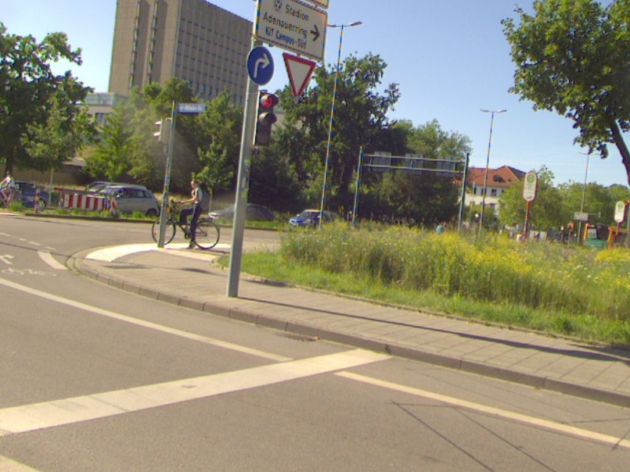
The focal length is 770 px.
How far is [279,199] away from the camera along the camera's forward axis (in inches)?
3115

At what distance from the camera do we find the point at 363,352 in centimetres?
950

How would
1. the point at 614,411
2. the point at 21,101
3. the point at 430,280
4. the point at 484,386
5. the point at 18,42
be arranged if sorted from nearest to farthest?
the point at 614,411, the point at 484,386, the point at 430,280, the point at 21,101, the point at 18,42

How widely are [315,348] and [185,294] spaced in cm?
344

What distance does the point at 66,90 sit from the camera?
177 feet

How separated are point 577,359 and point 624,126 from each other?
17585mm

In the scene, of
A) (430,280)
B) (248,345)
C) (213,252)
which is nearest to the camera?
(248,345)

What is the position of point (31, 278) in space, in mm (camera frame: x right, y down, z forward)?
(-4593, 669, 12577)

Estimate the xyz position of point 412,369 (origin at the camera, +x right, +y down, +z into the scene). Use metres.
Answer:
(1.12, 1.47, 8.84)

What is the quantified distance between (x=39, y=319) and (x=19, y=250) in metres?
7.77

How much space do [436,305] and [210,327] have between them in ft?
14.7

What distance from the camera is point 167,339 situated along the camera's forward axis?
881 centimetres

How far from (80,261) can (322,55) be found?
6.48m

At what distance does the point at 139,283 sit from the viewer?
12975 mm

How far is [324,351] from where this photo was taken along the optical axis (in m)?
9.25

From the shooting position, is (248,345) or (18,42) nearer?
(248,345)

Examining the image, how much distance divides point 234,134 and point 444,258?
66.6 metres

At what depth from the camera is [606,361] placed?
10043 mm

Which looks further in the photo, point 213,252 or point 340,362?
point 213,252

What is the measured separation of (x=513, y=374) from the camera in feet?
29.1

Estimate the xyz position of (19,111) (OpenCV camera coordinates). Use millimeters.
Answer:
(-19188, -7828, 50332)

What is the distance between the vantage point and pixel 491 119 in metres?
73.6

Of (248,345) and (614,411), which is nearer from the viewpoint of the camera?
(614,411)
